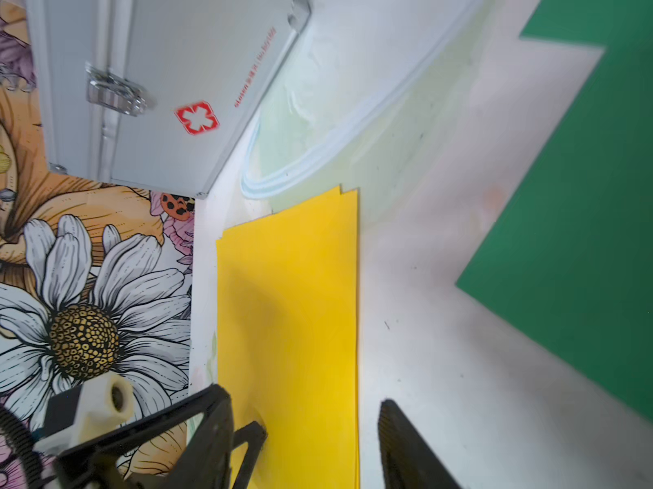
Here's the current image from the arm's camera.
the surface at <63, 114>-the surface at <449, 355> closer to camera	surface at <449, 355>
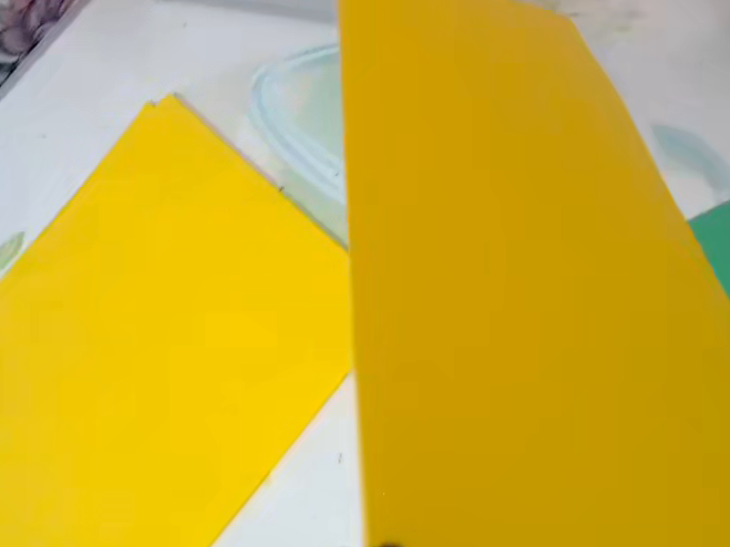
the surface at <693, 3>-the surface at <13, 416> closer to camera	surface at <693, 3>
